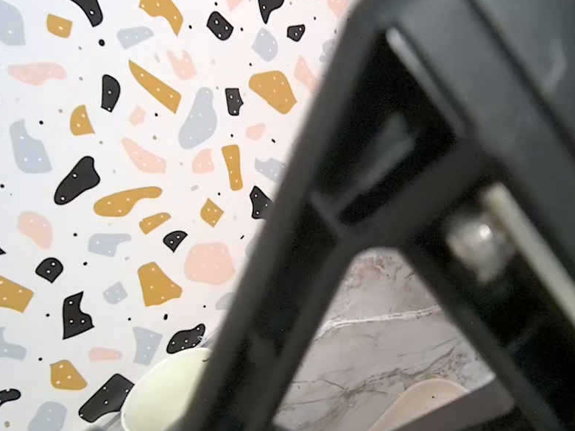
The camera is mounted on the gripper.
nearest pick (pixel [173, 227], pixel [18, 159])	pixel [18, 159]
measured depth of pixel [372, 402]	42.2 cm
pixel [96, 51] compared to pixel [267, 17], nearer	pixel [96, 51]
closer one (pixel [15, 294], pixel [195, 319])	pixel [15, 294]
